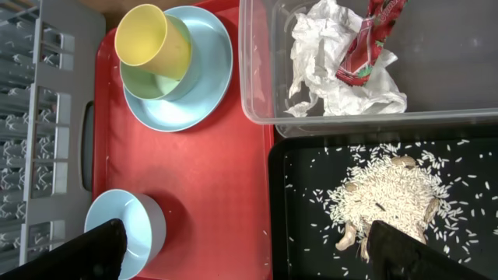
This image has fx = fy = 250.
> Give the horizontal offset in the image from the fingertips to the flat red serving tray at 210,179. No need to be exact.
5 cm to the left, more or less.
> Is the yellow cup at 153,43 still farther away than 60 cm along the line the tool tip is pointing? Answer yes or no.
No.
> Does the napkin at 327,61 lie left or right of the jaws?
That's right.
> Would lining up on the pale blue plate at 210,85 mean heading right? Answer yes or no.
No.
> Left or right of the claw is the grey dishwasher rack at 47,94?
Left, as far as I can tell.
> How far past the fingertips, in the pointing direction, is the red wrapper at 366,46? No need to be exact.
About 19 cm along the axis.
> What lateral offset separates the yellow cup at 153,43 from the gripper's fingertips? No need to be exact.
My estimate is 12 cm to the left.
> In the wrist camera's image, what's the vertical gap between the black tray at 303,233 and the gripper's pointing direction? No need to be exact.
That's 15 cm down, gripper frame.
